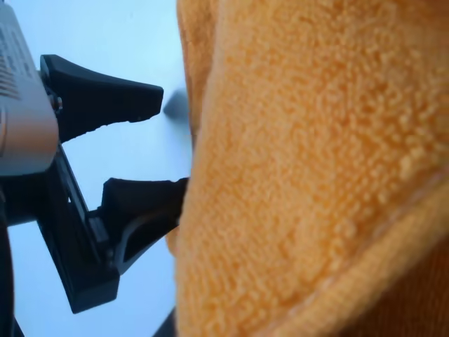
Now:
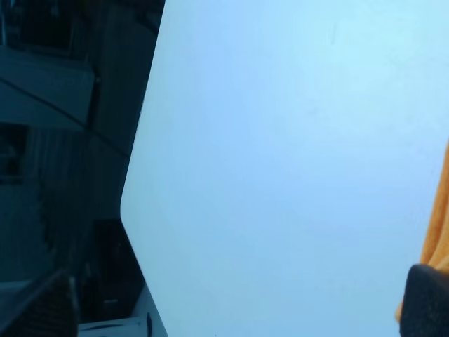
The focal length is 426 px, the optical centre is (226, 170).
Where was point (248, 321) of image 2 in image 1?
out of view
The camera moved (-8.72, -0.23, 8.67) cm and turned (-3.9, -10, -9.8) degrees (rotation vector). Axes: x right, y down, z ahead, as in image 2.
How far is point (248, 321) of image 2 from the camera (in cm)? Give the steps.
Match in image 1: out of view, so can't triangulate
Depth ≈ 32.4 cm
